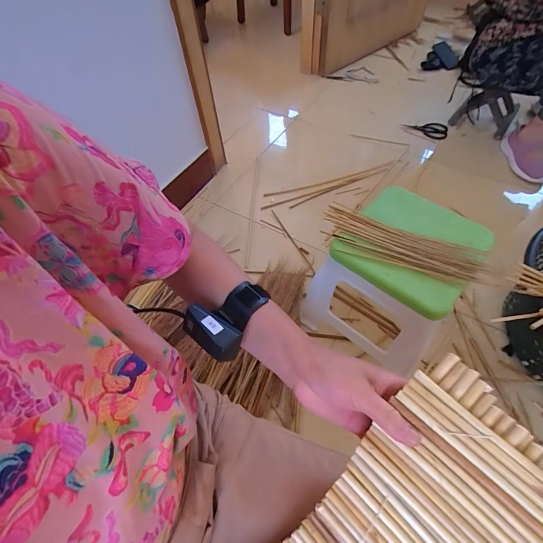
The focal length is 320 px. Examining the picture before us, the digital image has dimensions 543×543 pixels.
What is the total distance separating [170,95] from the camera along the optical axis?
0.965 m

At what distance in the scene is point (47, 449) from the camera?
0.180m

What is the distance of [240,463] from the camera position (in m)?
0.368

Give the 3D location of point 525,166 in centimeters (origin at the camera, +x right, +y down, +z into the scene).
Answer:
(90.5, -37.5, 112.1)

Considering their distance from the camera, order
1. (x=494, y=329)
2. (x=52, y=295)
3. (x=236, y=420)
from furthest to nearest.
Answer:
(x=494, y=329) > (x=236, y=420) > (x=52, y=295)

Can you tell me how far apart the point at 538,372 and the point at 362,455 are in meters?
0.728

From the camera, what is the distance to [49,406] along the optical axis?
175mm

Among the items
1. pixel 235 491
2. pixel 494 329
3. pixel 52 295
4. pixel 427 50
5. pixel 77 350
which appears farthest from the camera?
pixel 427 50

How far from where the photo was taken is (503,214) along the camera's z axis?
132.0cm

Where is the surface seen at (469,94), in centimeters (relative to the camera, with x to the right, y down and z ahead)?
(96.1, -85.9, 152.9)

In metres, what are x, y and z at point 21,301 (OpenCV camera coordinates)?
(-0.132, 0.016, 0.167)

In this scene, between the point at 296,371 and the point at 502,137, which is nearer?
the point at 296,371

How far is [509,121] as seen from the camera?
4.535 ft

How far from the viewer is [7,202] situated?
6.01 inches

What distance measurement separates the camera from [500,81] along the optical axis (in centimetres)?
110.6

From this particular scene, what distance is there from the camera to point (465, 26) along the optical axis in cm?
198.5

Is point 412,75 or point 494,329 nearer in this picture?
point 494,329

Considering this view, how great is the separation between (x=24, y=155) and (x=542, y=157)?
144.0cm

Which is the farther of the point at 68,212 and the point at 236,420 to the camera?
the point at 236,420

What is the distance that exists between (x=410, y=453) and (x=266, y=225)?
0.920m

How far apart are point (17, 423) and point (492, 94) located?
158.6cm

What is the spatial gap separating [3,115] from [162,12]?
895 mm

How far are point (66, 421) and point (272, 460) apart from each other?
0.254 metres
